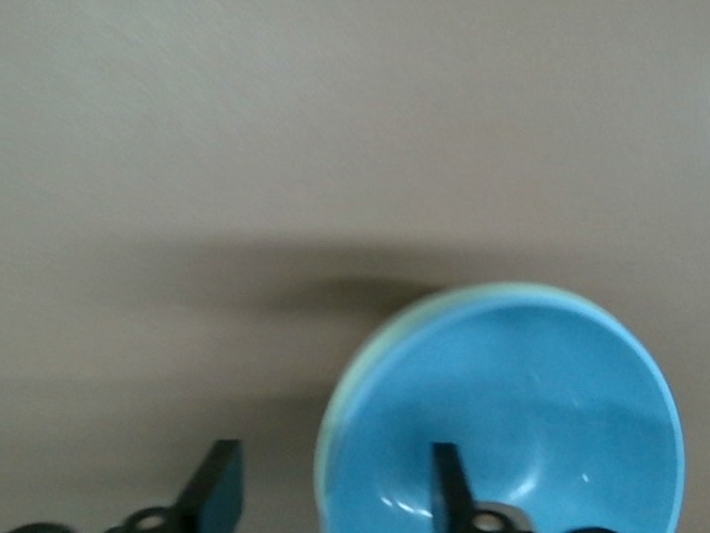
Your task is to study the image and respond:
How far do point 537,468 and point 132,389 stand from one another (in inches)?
6.64

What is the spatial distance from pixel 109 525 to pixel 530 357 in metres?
0.193

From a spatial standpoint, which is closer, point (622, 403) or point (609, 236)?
point (622, 403)

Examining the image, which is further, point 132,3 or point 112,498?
point 112,498

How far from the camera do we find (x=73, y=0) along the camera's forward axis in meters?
0.208

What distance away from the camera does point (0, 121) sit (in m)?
0.212

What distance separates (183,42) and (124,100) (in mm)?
32

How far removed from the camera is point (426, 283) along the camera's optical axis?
0.803 feet

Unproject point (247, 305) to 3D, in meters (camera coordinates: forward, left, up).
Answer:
(0.238, 0.045, -0.016)

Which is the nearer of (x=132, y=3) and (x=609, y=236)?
(x=132, y=3)

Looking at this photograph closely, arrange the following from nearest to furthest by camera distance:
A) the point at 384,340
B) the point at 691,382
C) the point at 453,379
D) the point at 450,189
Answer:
1. the point at 384,340
2. the point at 453,379
3. the point at 450,189
4. the point at 691,382

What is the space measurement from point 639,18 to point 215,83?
0.593 ft

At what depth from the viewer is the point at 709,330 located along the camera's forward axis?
268mm

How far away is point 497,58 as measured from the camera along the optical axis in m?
0.231

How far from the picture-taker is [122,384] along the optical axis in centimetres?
23.7

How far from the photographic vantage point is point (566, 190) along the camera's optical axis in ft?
0.806

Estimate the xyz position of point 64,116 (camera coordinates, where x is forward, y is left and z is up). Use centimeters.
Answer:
(21.5, 11.0, 5.7)

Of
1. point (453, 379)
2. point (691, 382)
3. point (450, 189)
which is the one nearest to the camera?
point (453, 379)

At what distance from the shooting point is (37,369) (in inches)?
9.11

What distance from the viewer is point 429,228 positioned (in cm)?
24.1

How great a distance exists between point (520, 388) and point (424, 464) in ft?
0.156

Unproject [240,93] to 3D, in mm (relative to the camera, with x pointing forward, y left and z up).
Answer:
(221, 45, 68)

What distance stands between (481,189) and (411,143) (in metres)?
0.037
